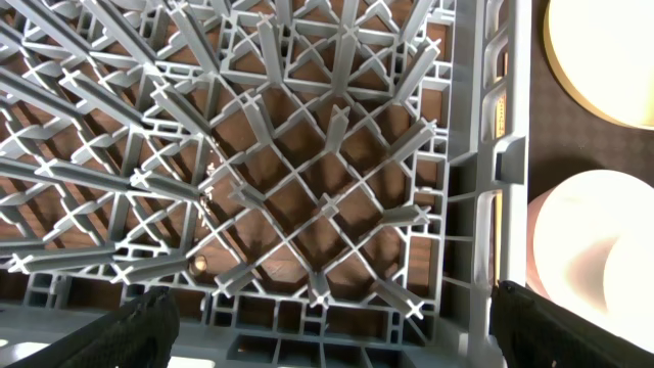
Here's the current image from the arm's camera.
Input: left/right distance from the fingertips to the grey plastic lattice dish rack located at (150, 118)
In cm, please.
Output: left 14.5
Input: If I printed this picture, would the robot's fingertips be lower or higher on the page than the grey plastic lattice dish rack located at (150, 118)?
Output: lower
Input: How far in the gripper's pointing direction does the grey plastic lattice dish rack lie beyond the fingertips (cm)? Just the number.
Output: 19.3
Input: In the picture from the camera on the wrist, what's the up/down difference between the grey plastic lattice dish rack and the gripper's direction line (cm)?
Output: up 0.3
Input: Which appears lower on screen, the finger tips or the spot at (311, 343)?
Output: the spot at (311, 343)
